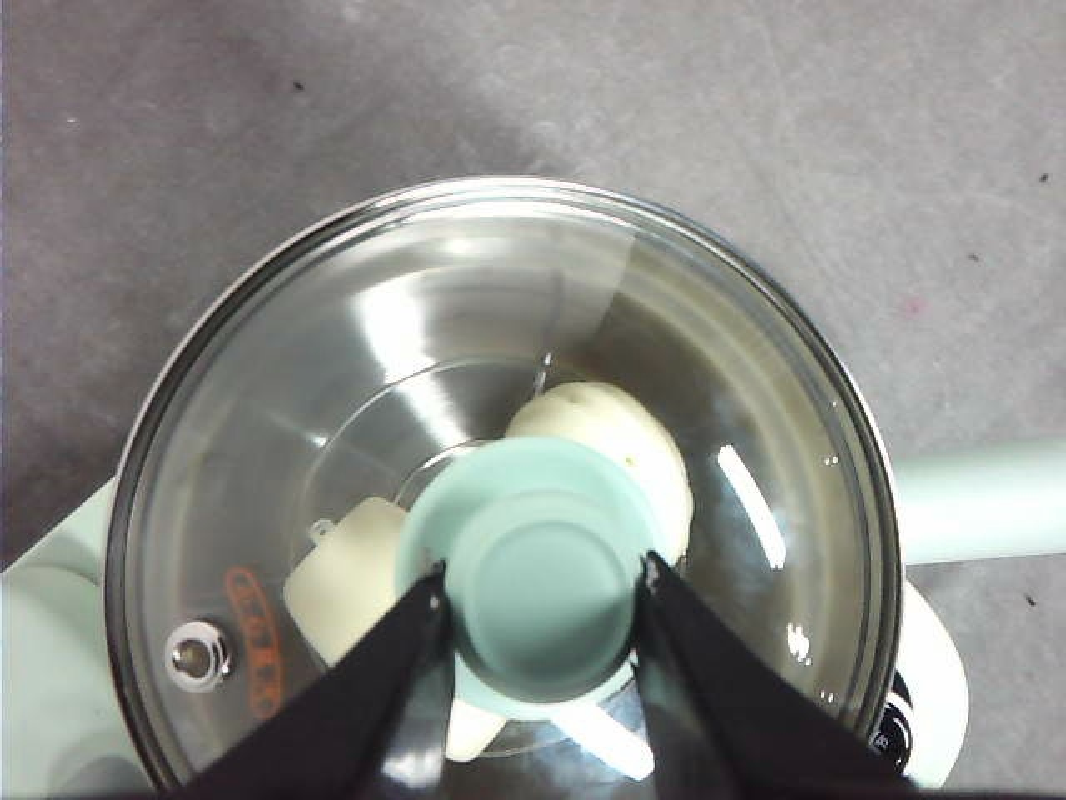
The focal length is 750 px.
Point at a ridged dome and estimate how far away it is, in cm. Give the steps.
Location: (612, 432)
Opposite edges: (540, 395), (693, 507)
Span in the image = √((693 - 540)² + (507 - 395)²) = 190 px
True span ≈ 4.5 cm
Depth = focal length · true span / span in the image = 750 · 4.5 / 190 = 17.8 cm
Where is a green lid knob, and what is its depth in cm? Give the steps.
Location: (542, 542)
Opposite edges: (450, 465), (627, 651)
Span in the image = √((627 - 450)² + (651 - 465)²) = 257 px
True span ≈ 3.8 cm
Depth = focal length · true span / span in the image = 750 · 3.8 / 257 = 11.1 cm
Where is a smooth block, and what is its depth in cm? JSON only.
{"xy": [343, 582], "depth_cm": 17.0}
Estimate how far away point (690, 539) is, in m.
0.18
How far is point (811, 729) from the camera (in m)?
0.07
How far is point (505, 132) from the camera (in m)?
0.31
